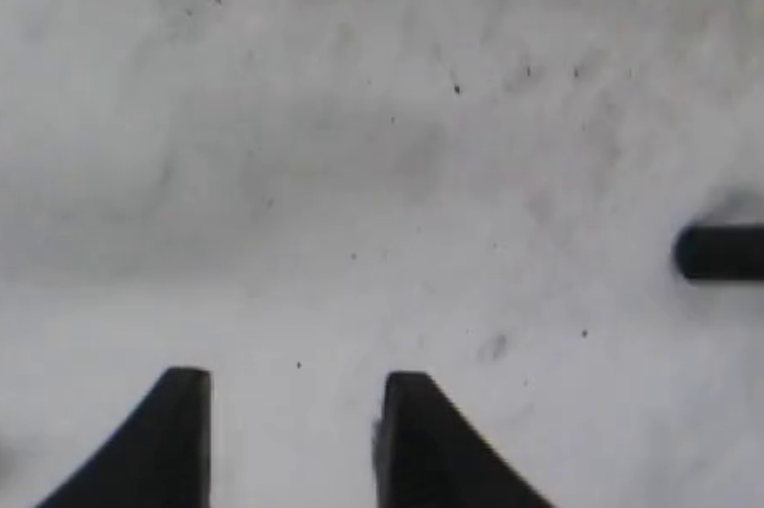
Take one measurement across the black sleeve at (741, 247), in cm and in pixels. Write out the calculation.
Actual span ≈ 1.7 cm
Endpoints: (741, 225), (741, 281)
Apparent span = 281 - 225 = 56 px
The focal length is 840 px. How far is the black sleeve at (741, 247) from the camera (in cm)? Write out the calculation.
Distance from the camera = focal length · actual span / apparent span = 840 · 1.7 / 56 = 25.5 cm
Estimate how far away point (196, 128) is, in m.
0.20
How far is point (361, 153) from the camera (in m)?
0.22
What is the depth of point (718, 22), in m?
0.25
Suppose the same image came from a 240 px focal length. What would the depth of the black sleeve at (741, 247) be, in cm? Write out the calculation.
Distance from the camera = focal length · actual span / apparent span = 240 · 1.7 / 56 = 7.3 cm
